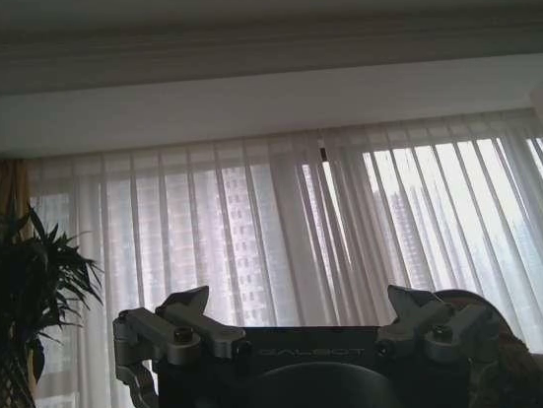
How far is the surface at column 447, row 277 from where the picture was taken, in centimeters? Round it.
approx. 261 cm
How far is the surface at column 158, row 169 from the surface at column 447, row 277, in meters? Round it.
approx. 2.10 m
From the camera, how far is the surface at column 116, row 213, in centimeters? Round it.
approx. 253 cm
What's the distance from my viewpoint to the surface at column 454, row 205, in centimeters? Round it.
approx. 278 cm
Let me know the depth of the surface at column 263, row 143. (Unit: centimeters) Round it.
approx. 278 cm
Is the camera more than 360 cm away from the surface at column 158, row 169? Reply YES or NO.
NO
